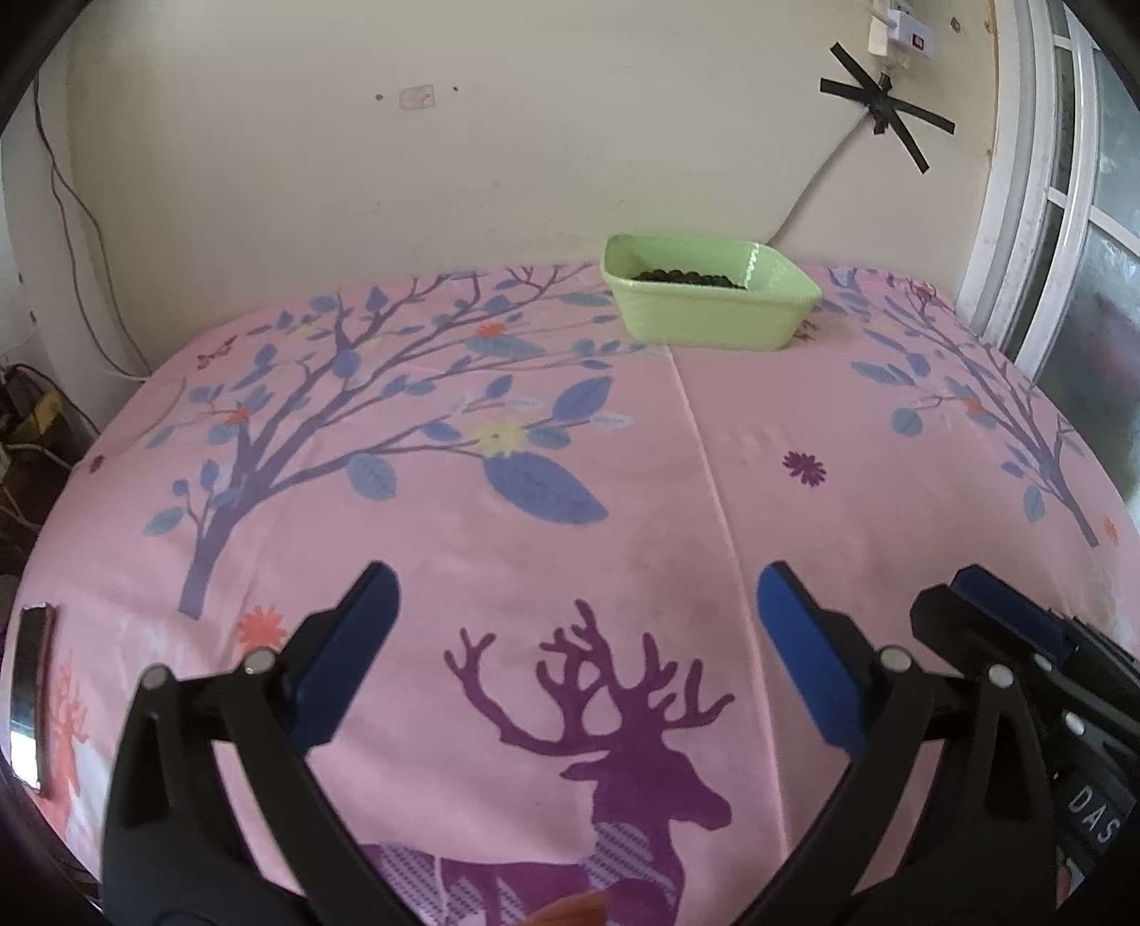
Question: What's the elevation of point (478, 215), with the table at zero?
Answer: 0.069 m

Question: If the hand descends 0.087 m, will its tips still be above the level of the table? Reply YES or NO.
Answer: NO

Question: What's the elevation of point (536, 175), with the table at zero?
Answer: 0.107 m

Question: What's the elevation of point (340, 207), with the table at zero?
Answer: 0.109 m

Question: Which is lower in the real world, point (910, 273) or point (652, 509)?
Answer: point (652, 509)

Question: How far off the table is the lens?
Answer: 0.165 m

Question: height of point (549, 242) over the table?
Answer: 0.031 m

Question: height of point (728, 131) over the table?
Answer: 0.162 m

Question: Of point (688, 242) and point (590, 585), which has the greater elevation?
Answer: point (688, 242)

